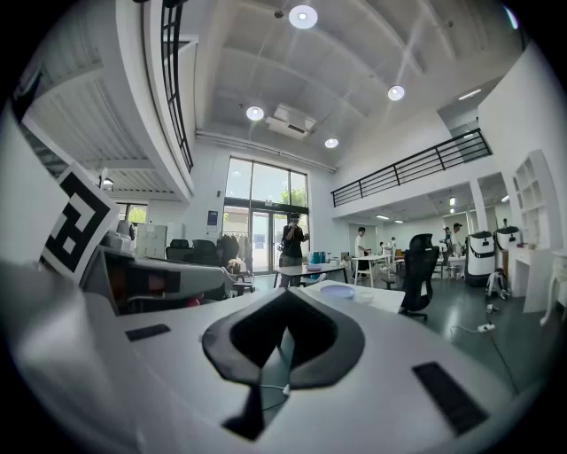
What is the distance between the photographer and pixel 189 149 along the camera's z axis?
2915 millimetres

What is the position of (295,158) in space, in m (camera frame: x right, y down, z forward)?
(0.299, -2.739, 5.254)

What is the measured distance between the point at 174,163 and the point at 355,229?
298.94 inches

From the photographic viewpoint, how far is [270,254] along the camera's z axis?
4.76 meters

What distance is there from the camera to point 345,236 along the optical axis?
20.516 ft

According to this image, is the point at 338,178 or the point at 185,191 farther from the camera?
the point at 338,178

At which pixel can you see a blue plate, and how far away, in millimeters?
(337, 290), 905 millimeters

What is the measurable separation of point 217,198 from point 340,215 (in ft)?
15.97

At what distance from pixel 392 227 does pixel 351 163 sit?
3.93 meters

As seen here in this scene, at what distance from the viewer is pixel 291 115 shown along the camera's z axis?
3.56 m

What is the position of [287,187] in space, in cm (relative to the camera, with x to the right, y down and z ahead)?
(-3.4, -155.1, 559.4)

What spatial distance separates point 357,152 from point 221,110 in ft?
18.21

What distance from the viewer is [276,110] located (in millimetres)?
3447

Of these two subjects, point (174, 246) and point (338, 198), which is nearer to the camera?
point (174, 246)

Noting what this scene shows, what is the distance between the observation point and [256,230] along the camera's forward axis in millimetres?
4685

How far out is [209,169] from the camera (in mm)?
3954

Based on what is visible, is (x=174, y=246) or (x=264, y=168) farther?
(x=264, y=168)

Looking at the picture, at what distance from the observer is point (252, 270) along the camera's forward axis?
4136mm
